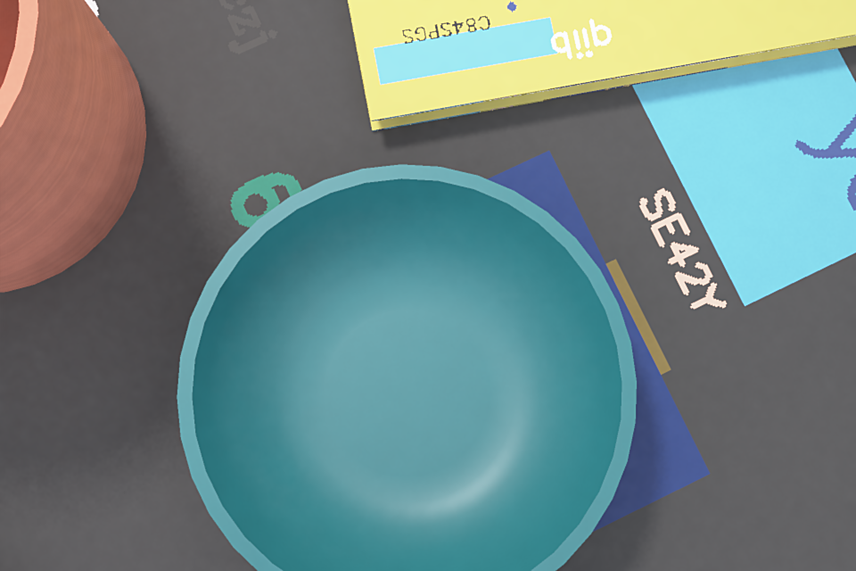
Is the bowl located at (407, 381) more than 30 centimetres from where the picture was taken? Reply YES or NO.

NO

Estimate depth: the surface at (176, 271). Roughly is fine. Don't use digits.

Twenty-five centimetres

Can you tell how far the surface at (92, 330) is from the camera? Roughly is fine. Don't use digits.

Twenty-five centimetres

Tell me the distance from the viewpoint to the surface at (555, 412). Roughly is fine. Don't use digits.

Twenty-four centimetres

Is the surface at (242, 433) nearer than 50 centimetres to the camera or not? Reply YES or NO.

YES

